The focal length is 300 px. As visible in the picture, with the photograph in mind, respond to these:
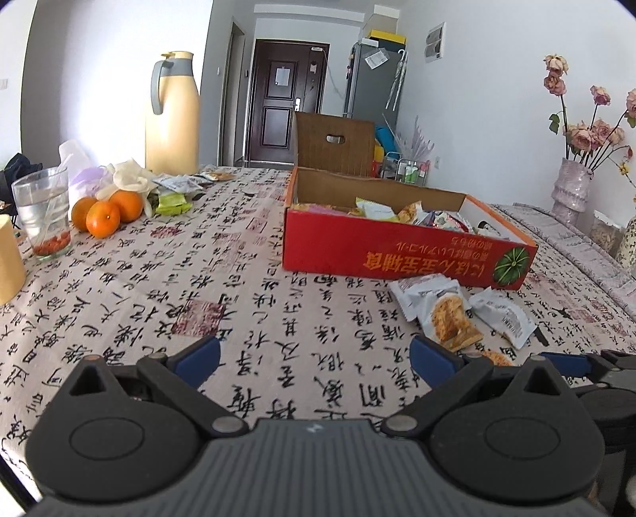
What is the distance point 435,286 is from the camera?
0.890ft

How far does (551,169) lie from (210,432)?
4.431 ft

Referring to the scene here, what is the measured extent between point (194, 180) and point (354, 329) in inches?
18.55

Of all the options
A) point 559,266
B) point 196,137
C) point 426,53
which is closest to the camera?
point 559,266

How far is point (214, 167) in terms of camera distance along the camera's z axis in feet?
2.451

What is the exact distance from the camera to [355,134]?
1292 mm

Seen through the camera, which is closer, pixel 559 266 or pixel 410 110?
pixel 559 266

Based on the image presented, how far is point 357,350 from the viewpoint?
0.753ft

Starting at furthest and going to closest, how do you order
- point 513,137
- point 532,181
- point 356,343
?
1. point 513,137
2. point 532,181
3. point 356,343

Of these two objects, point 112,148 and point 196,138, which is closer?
point 196,138

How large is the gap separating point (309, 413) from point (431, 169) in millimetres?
2254

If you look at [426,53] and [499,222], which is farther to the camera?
[426,53]

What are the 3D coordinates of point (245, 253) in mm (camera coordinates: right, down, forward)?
(-84, -13, 347)

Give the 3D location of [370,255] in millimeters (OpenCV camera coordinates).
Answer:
(58, -11, 312)

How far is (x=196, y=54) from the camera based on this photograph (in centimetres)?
208.6

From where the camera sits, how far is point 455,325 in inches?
8.81

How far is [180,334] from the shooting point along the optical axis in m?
0.216

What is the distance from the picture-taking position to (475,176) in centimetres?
148.7

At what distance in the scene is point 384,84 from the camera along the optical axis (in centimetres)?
271.4

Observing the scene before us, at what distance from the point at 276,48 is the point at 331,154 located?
398.5 centimetres

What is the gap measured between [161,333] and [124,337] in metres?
0.033

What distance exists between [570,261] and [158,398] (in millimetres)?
764

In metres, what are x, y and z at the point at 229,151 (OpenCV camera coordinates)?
(-1.202, -1.591, 3.843)
